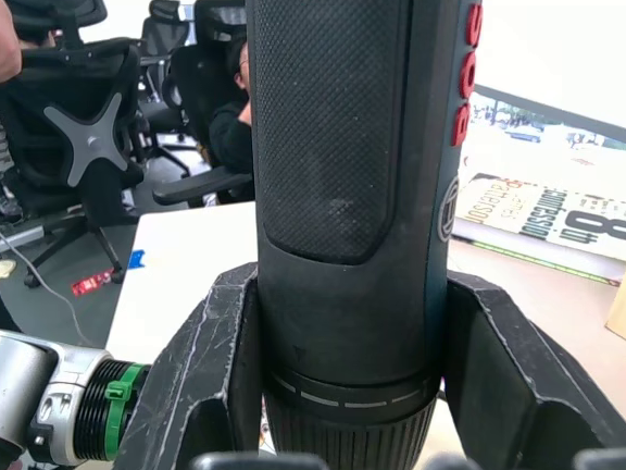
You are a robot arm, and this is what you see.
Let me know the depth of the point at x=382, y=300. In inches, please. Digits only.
2.7

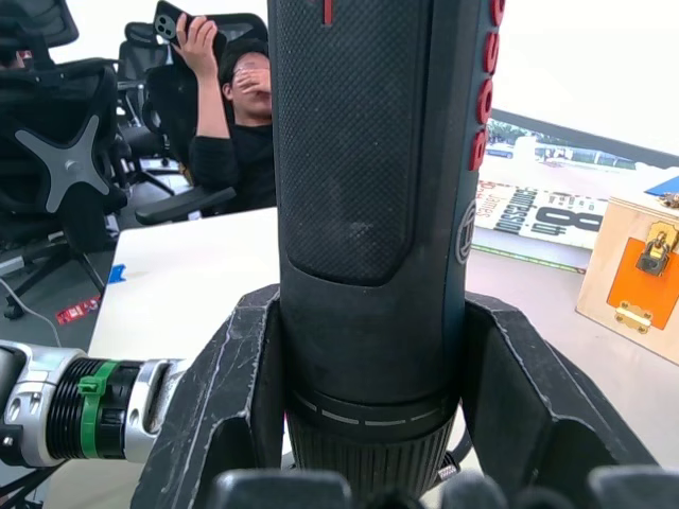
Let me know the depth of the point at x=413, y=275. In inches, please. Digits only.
2.6

